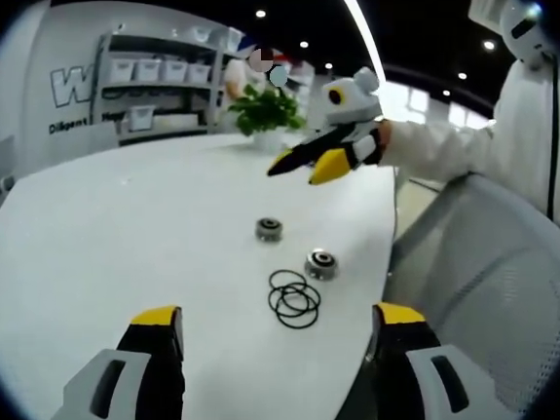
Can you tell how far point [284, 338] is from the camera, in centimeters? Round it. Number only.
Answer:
16
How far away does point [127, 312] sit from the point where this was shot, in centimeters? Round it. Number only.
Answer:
14
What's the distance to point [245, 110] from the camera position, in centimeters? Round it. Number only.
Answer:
82
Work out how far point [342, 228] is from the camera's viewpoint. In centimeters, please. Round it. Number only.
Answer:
37
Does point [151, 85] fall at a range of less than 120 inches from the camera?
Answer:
yes
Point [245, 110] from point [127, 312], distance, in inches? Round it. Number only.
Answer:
34
